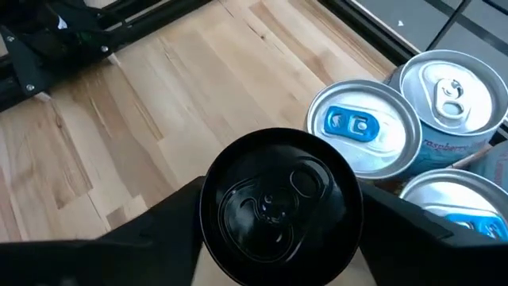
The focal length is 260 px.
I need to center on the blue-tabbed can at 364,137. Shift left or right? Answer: right
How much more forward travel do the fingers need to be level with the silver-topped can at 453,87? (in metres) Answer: 0.043
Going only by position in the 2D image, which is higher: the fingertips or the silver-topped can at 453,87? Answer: the silver-topped can at 453,87
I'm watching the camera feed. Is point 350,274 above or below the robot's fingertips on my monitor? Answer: below
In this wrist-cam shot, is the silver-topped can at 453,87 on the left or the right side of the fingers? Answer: right
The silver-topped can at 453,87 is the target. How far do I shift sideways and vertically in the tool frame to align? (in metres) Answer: right: 0.094; up: 0.035
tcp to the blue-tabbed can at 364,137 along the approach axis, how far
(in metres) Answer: 0.015
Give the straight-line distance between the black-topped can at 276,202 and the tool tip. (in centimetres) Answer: 2.2
